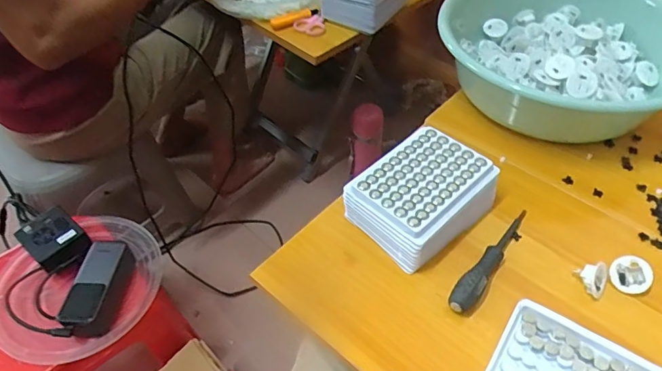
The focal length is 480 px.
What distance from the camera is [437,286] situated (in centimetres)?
44.5

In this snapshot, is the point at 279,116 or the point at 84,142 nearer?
the point at 84,142

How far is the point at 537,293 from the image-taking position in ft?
1.446

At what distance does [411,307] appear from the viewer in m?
0.437

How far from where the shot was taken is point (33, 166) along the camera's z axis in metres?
0.649

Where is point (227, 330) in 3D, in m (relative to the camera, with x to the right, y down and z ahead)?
(-0.193, 0.271, 0.888)

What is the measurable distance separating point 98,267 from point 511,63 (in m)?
0.576

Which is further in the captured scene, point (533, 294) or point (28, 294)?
point (28, 294)

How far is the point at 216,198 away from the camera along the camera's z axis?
1.000m

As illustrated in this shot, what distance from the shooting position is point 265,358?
0.878 metres

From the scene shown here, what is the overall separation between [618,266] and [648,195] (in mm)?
114

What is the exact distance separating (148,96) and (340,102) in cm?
39.3

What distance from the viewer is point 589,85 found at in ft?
1.740

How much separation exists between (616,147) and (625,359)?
26.2 cm

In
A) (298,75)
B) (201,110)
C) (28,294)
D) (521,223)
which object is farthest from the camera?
(298,75)

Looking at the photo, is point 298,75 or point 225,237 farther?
point 298,75

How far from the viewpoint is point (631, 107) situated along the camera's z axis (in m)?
0.518

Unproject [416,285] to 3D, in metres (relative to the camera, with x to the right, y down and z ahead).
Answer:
(0.080, 0.094, 0.447)

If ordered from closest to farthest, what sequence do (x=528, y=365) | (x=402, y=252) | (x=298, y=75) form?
(x=528, y=365) < (x=402, y=252) < (x=298, y=75)

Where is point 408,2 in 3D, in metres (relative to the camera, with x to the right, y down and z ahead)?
(0.118, -0.280, 0.726)

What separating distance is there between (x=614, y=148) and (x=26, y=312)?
729 mm

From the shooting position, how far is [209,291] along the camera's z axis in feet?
2.965

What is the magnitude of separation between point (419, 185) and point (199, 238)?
0.649 metres
